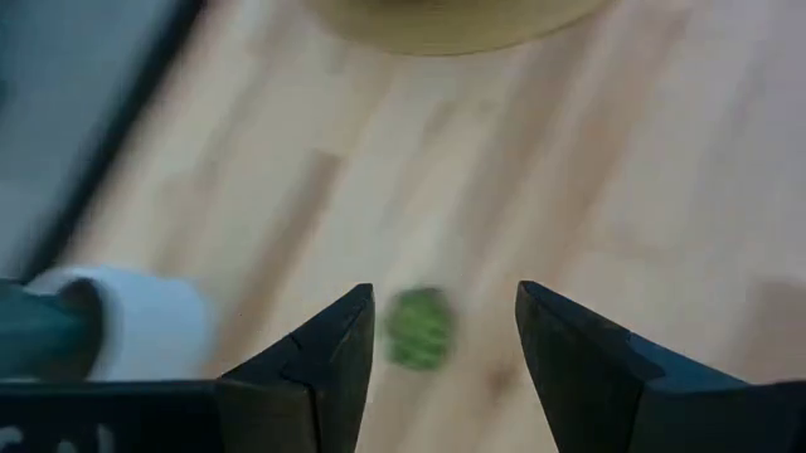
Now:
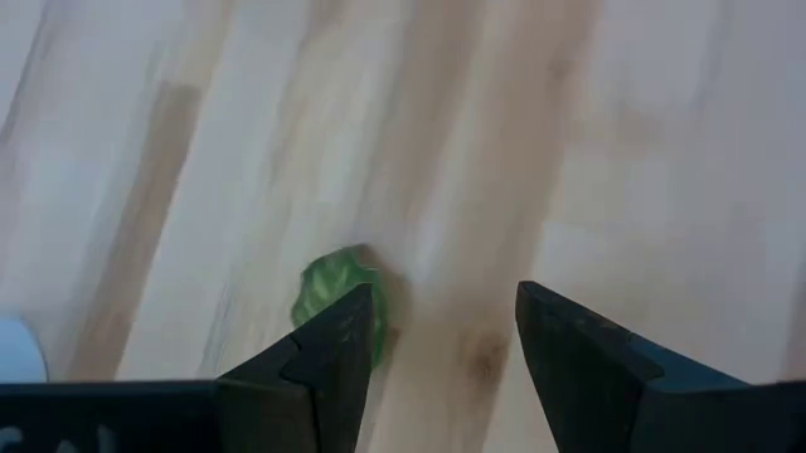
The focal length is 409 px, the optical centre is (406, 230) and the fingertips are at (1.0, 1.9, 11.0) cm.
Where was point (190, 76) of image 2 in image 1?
[336, 148]
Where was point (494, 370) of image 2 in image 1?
[508, 385]
